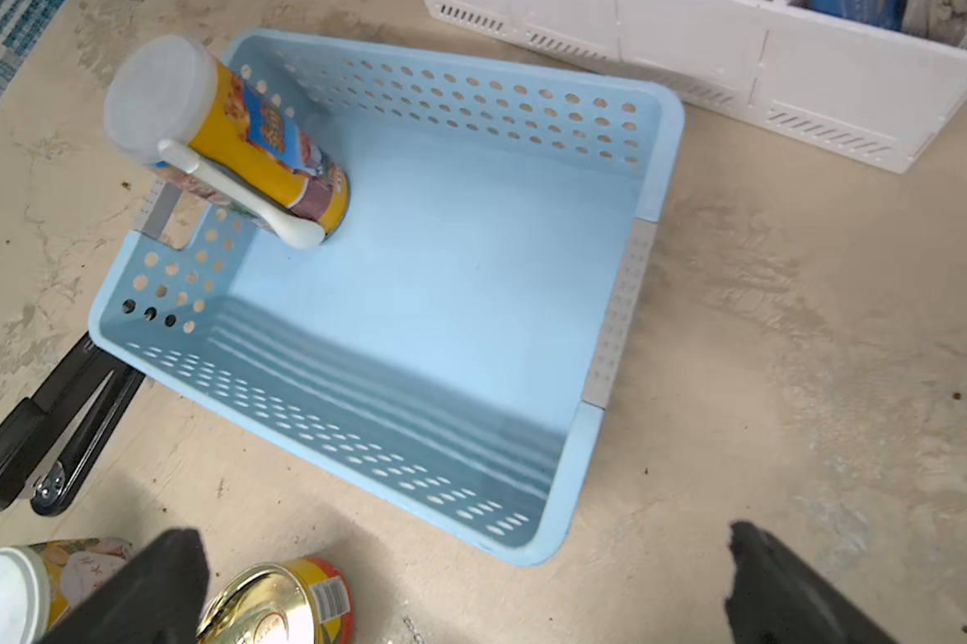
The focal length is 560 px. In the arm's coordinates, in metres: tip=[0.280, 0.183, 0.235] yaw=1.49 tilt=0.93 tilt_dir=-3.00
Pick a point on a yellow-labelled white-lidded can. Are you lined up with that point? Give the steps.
Yellow-labelled white-lidded can: at (230, 138)
Spot straight below the gripper: (567, 544)
Error right in the image: about -0.162 m
Error up in the image: about 0.182 m
Image right, in the arm's axes = (cos(yaw), sin(yaw)) = (cos(1.49), sin(1.49)) = (0.081, 0.997)
Image up, in the arm's axes = (-sin(yaw), cos(yaw)) = (-0.997, 0.081)
Move = error right * image right + error up * image up = -0.162 * (0.081, 0.997) + 0.182 * (-0.997, 0.081) = (-0.195, -0.147) m
New position = tip + move = (0.280, 0.183) + (-0.195, -0.147) = (0.085, 0.036) m
Distance to move = sqrt((-0.195)^2 + (-0.147)^2) = 0.244 m
Lined up (within 0.02 m)? 0.244 >= 0.02, so no
